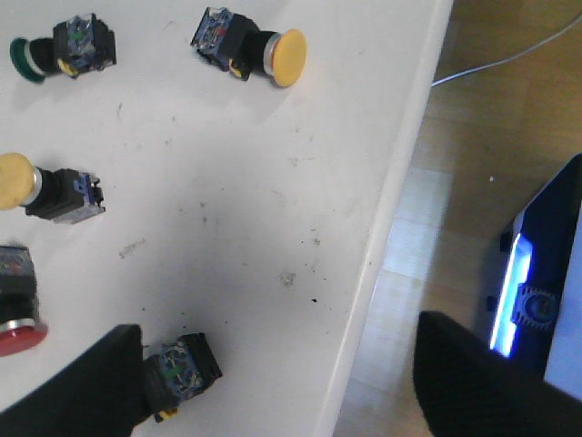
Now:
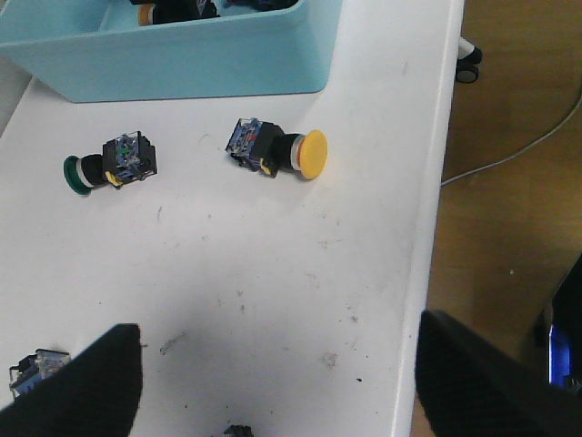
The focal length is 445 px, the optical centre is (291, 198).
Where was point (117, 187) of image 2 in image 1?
[73, 76]
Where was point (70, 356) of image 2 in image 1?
[29, 252]
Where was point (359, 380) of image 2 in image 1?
[314, 300]
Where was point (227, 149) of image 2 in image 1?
[193, 44]
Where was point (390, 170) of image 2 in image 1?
[373, 84]
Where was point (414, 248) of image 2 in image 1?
[387, 174]
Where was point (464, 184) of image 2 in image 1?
[460, 85]
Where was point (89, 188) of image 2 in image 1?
[41, 76]
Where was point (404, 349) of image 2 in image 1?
[362, 275]
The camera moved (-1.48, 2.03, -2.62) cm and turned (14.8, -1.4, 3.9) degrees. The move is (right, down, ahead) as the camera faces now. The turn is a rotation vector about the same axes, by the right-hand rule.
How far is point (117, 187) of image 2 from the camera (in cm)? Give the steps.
In image 1: (73, 76)
Lens distortion: small
Corrected for the turn = (73, 76) rotated by (-14.8, 1.4, -3.9) degrees = (89, 208)
Disparity in x = 89 - 117 = -28 px
Pixels from centre = 89 - 291 = -202 px
Depth = (focal length · move right - pixels from centre · move ahead) / disparity = (445 · (-1.48) - (-202) · (-2.62)) / (-28) = (-658.6 - 529.24) / (-28) = -1187.84 / (-28) = 42.4 cm
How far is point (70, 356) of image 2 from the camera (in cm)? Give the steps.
In image 1: (29, 252)
Lens distortion: small
Corrected for the turn = (29, 252) rotated by (-14.8, 1.4, -3.9) degrees = (33, 393)
Disparity in x = 33 - 70 = -37 px
Pixels from centre = 33 - 291 = -258 px
Depth = (focal length · move right - pixels from centre · move ahead) / disparity = (445 · (-1.48) - (-258) · (-2.62)) / (-37) = (-658.6 - 675.96) / (-37) = -1334.56 / (-37) = 36.1 cm
